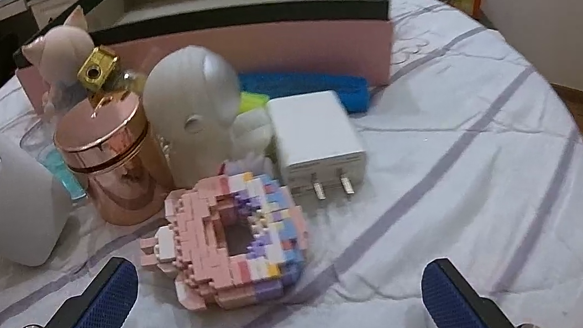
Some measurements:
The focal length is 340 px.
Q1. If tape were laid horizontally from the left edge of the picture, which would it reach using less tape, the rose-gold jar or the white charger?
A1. the rose-gold jar

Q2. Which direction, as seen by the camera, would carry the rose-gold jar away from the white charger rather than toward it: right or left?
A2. left

